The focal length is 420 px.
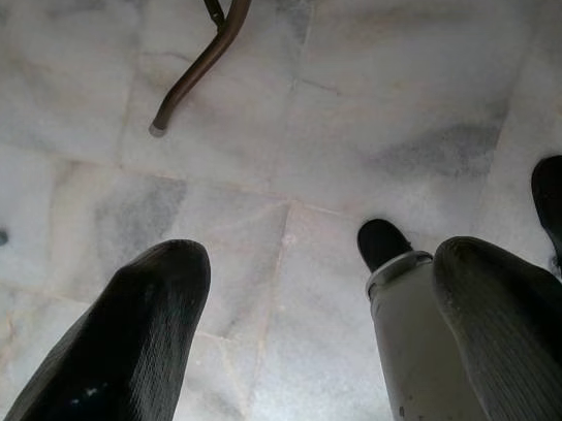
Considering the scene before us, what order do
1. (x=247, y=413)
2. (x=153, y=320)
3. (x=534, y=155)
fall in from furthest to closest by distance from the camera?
(x=247, y=413) > (x=534, y=155) > (x=153, y=320)

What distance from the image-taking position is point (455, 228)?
0.614 m

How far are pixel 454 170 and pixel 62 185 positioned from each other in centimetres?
65.6

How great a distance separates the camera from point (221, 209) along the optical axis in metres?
0.684

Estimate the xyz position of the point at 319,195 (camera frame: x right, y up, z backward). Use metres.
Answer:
(0.060, 0.023, -0.652)

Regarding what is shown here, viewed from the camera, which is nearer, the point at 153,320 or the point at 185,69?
the point at 153,320

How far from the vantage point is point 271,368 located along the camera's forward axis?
66.8cm

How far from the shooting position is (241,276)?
2.224 feet

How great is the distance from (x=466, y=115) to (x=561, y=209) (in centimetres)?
18.6

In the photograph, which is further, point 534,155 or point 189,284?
point 534,155

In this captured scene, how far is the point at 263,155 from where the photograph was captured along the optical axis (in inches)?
26.39

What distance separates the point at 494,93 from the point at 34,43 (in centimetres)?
81.0

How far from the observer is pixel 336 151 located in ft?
2.125

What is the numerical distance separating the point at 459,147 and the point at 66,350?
637 mm

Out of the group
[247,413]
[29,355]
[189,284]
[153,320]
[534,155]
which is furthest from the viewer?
[29,355]

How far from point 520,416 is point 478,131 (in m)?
0.617

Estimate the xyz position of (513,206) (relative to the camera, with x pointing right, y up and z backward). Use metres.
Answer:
(0.337, 0.005, -0.598)

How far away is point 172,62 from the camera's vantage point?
0.704 metres

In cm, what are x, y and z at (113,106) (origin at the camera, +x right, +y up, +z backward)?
(-28.8, 17.8, -73.2)

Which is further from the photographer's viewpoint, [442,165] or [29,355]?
[29,355]

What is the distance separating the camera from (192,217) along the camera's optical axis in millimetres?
695

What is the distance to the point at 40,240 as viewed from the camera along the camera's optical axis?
0.760 metres

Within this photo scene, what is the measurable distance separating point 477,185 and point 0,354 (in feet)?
2.892
